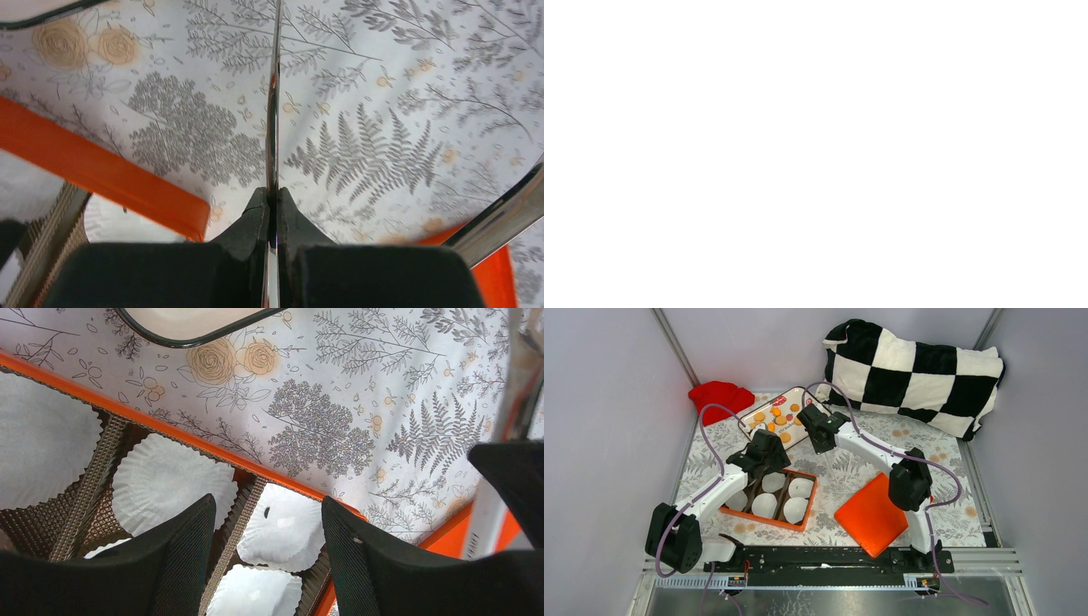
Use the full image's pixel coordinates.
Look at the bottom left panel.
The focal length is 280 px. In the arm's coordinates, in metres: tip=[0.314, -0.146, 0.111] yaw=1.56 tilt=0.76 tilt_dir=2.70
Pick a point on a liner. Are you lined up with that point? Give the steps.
Liner: at (285, 526)
Going straight down, the gripper lands at: (228, 464)
Offset right in the picture ≈ 0.057 m
Offset up in the picture ≈ -0.067 m
Picture right, in the arm's axes = (cos(yaw), sin(yaw)) = (cos(1.56), sin(1.56)) = (0.011, 1.000)
Picture up, in the arm's axes = (-sin(yaw), cos(yaw)) = (-1.000, 0.011)
Move = offset right × picture right + offset up × picture up = 0.057 × (0.011, 1.000) + (-0.067) × (-1.000, 0.011) = (0.068, 0.056) m
Goal = tip + move = (0.314, -0.146) + (0.068, 0.056) = (0.382, -0.090) m
Length of the move = √(0.068² + 0.056²) = 0.088 m
Lined up (within 0.02 m)? 0.088 ≥ 0.02, so no
